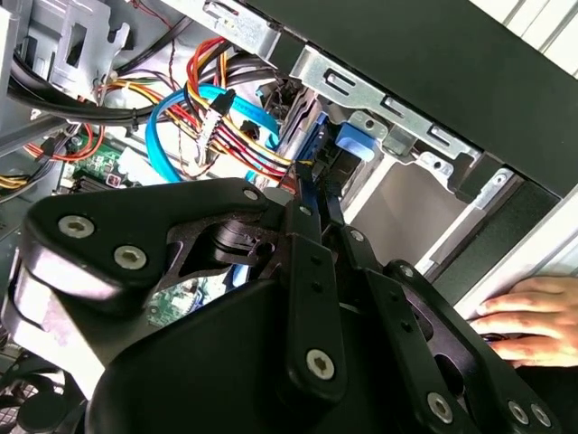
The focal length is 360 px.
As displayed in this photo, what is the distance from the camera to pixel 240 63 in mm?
219

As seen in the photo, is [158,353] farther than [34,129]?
No

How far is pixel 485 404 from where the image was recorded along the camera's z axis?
8.1 cm

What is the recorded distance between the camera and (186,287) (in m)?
0.371

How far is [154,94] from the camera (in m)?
0.232

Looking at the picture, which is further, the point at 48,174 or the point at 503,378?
the point at 48,174

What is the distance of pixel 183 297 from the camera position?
37.8cm

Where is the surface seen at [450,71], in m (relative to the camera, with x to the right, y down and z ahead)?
(0.057, -0.050, 0.124)

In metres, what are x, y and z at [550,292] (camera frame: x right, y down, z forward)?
(0.277, 0.081, 0.372)

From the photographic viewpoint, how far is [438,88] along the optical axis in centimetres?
12.7

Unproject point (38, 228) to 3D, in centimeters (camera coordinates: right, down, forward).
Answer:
(-4.5, 0.2, 6.4)

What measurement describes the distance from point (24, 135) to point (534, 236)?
446 millimetres

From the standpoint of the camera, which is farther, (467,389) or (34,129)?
(34,129)

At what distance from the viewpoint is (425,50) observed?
0.121m

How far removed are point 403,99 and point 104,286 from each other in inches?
4.54

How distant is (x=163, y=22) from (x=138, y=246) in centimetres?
25.6

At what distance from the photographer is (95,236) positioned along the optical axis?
6.9 cm

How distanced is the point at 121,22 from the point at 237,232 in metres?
0.249

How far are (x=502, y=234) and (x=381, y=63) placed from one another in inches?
3.59

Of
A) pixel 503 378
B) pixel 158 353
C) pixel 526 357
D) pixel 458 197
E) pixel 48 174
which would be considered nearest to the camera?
pixel 158 353

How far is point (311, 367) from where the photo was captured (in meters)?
0.063

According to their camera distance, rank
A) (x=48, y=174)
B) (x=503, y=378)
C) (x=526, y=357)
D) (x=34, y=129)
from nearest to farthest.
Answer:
(x=503, y=378), (x=34, y=129), (x=48, y=174), (x=526, y=357)
